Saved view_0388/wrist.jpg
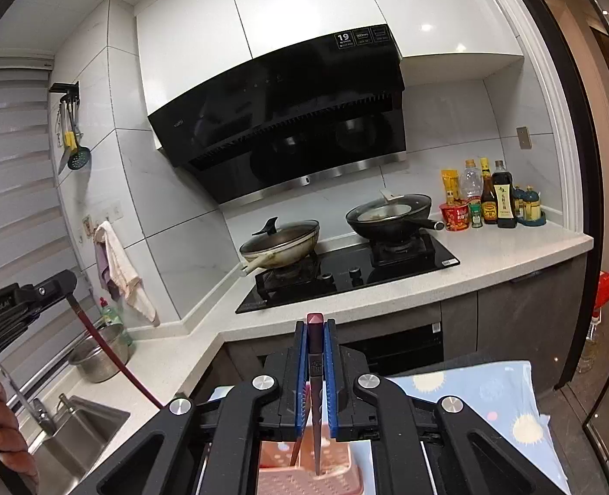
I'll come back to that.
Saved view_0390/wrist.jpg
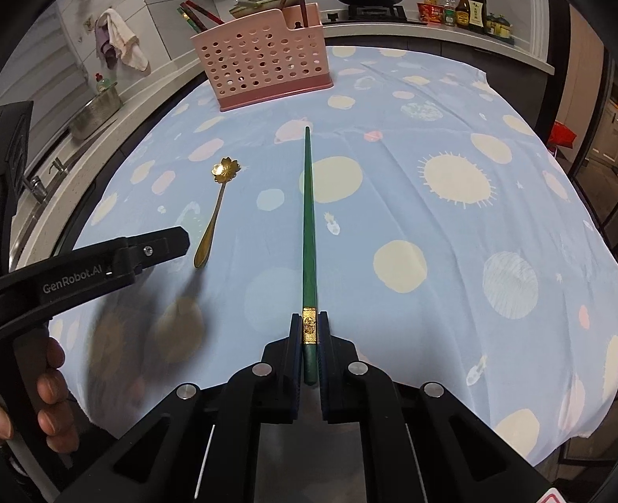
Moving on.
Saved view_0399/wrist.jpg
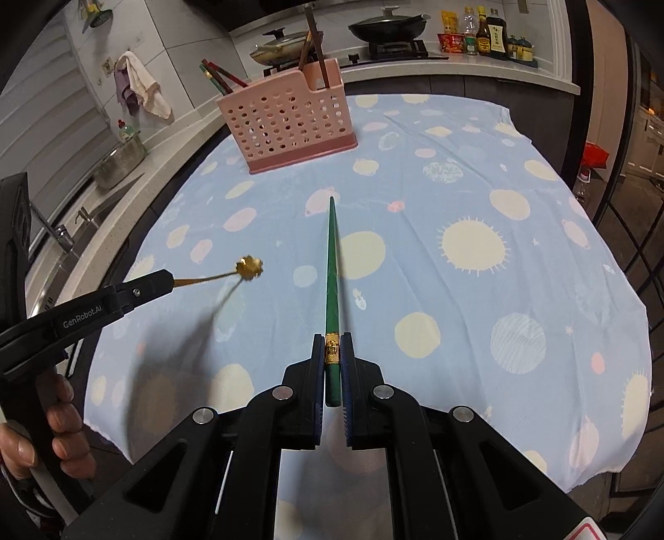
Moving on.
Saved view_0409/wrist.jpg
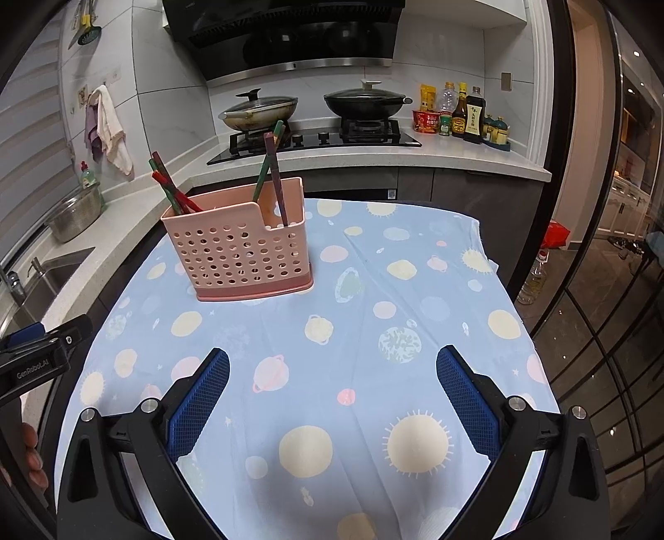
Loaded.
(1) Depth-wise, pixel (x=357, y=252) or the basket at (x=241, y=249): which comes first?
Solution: the basket at (x=241, y=249)
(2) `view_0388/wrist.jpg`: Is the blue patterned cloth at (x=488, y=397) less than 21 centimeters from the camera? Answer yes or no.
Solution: no
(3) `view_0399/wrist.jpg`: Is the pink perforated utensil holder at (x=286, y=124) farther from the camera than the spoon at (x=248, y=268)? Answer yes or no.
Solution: yes
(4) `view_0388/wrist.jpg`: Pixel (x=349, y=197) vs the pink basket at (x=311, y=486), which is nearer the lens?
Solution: the pink basket at (x=311, y=486)
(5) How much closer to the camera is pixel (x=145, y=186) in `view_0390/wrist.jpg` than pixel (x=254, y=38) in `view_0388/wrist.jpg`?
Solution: 43.4 centimeters
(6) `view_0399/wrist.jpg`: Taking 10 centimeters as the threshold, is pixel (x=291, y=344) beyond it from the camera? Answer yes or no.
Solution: yes
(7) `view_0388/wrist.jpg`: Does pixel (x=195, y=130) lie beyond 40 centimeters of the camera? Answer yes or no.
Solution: yes
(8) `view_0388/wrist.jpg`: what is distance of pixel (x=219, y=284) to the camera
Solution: 111.2 centimeters
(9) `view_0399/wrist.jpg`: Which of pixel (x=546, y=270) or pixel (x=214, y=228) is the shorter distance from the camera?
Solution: pixel (x=546, y=270)
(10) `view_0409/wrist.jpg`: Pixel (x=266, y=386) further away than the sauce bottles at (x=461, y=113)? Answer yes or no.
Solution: no
